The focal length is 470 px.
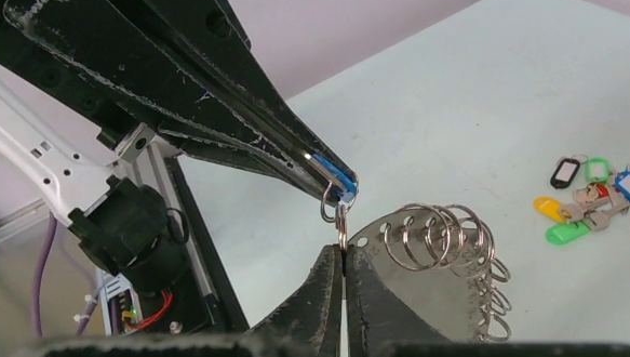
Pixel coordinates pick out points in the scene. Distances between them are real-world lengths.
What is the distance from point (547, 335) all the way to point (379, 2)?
2.112 ft

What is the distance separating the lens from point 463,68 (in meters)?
0.713

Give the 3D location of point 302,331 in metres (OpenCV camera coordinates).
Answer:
(-0.002, 0.026, 0.079)

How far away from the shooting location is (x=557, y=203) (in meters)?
0.481

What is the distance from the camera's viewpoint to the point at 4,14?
0.128 metres

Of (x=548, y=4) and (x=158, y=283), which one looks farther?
(x=548, y=4)

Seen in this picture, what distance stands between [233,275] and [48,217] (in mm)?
379

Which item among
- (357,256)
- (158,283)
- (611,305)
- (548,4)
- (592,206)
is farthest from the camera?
(548,4)

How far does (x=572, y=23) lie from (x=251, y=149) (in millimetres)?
731

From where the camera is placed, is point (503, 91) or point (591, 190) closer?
point (591, 190)

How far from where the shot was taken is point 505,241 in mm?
474

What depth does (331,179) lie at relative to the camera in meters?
0.179

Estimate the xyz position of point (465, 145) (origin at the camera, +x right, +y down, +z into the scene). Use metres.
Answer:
(0.195, -0.042, 0.591)

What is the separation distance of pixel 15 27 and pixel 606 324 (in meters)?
0.453

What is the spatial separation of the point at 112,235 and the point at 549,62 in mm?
617

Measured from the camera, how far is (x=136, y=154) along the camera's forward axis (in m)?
0.213

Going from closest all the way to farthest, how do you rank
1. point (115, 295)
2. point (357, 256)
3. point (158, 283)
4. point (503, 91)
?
point (357, 256), point (158, 283), point (115, 295), point (503, 91)

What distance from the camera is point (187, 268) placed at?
56.1cm

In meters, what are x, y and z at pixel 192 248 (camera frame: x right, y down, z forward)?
(-0.154, 0.089, 0.598)

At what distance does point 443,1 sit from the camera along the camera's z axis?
0.897 metres

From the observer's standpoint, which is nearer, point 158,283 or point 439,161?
point 158,283

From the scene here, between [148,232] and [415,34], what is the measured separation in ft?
2.137

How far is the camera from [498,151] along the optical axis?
1.861 ft
